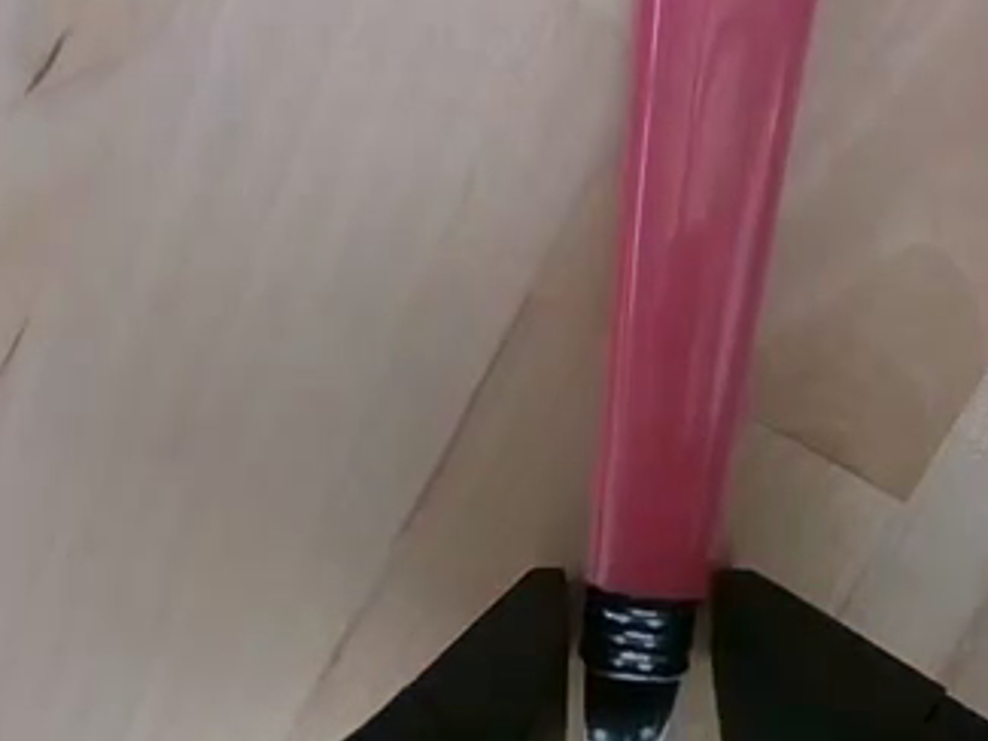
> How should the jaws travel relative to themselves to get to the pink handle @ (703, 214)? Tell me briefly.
Shift 0.5cm right, 4.3cm up and 0.5cm back.
